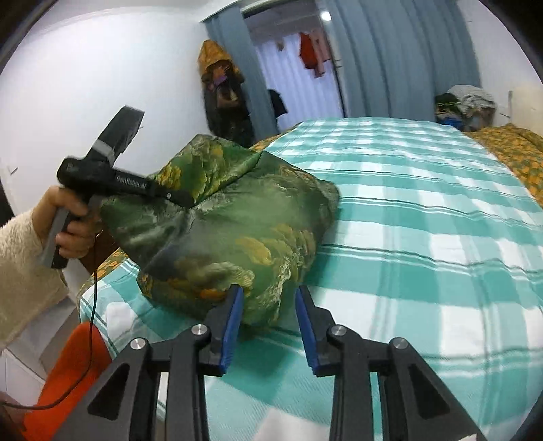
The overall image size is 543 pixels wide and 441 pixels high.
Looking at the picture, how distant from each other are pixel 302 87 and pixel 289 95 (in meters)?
0.302

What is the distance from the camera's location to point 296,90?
10.286 ft

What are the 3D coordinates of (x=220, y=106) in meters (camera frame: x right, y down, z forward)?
(-0.596, -1.539, 2.158)

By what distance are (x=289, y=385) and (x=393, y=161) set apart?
740 mm

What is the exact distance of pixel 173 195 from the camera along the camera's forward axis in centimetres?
21.8

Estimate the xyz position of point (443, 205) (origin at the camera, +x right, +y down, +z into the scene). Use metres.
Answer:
(0.409, -0.068, 0.372)

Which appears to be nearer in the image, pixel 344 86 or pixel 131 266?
pixel 131 266

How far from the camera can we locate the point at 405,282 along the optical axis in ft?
0.847

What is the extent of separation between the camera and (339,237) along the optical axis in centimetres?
38.2

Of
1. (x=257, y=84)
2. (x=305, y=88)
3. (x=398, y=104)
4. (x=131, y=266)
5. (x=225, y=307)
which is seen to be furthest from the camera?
(x=305, y=88)

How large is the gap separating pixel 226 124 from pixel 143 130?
1.043m

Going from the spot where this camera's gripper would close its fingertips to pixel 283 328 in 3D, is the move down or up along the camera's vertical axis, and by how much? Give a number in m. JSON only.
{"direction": "down", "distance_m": 0.085}

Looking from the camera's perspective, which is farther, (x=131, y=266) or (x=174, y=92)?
(x=174, y=92)

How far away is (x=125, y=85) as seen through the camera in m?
1.288

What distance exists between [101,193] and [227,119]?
252.7cm

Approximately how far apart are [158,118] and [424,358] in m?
2.525

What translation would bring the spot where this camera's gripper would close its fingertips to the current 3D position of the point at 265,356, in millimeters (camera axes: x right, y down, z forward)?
(-6, 113, 99)

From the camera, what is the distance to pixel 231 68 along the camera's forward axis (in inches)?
76.78

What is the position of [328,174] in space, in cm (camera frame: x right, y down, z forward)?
(18.5, -18.8, 63.7)

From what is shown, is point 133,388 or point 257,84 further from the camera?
point 257,84

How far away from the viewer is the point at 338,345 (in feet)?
0.210

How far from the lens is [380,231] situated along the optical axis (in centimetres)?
36.4

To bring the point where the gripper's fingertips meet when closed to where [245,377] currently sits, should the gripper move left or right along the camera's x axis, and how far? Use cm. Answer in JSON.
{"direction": "left", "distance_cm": 3.1}

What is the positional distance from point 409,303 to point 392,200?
11.21 inches

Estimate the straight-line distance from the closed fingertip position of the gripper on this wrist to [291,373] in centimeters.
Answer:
14.5

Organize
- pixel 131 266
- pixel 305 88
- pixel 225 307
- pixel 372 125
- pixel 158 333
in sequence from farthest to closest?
pixel 305 88
pixel 372 125
pixel 131 266
pixel 158 333
pixel 225 307

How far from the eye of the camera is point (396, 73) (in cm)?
141.8
